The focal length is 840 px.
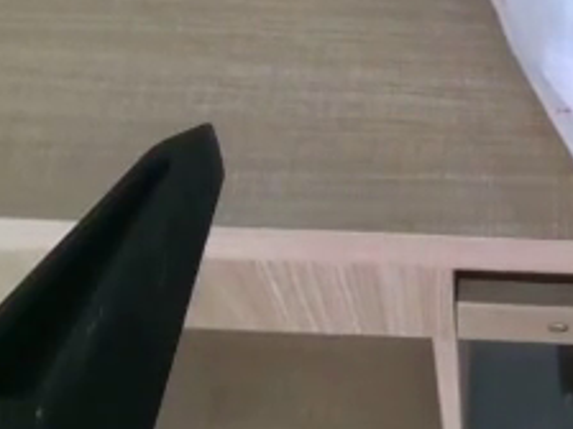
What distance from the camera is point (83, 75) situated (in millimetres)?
410

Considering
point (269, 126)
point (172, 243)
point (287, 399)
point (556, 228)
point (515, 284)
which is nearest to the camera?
point (172, 243)

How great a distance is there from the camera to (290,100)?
0.38 meters

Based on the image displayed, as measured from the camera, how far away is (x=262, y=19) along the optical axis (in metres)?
0.41

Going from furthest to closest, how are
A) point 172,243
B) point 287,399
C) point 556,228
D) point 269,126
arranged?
1. point 287,399
2. point 269,126
3. point 556,228
4. point 172,243

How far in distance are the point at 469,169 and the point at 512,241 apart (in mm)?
38

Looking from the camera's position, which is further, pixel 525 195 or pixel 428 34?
pixel 428 34

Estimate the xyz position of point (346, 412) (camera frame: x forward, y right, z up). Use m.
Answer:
(0.897, 0.067, -0.211)

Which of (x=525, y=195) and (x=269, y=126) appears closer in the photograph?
(x=525, y=195)

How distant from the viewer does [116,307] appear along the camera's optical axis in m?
0.10

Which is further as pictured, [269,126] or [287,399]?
[287,399]

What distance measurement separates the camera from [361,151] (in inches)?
14.32

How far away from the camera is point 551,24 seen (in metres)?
0.28

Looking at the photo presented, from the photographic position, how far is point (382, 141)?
364mm

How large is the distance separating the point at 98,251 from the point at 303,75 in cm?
29.5

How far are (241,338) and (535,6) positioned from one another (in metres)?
0.72

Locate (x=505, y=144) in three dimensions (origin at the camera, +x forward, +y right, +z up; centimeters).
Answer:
(35.4, 9.5, 3.0)

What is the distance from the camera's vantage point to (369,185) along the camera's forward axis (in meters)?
0.35

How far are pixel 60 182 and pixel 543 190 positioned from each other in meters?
0.20

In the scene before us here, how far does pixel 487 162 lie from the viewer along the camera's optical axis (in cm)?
35.1

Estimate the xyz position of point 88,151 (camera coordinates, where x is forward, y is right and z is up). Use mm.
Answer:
(386, -83, 27)

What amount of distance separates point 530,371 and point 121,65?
2.472 ft

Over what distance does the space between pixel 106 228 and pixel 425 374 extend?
83.2 cm
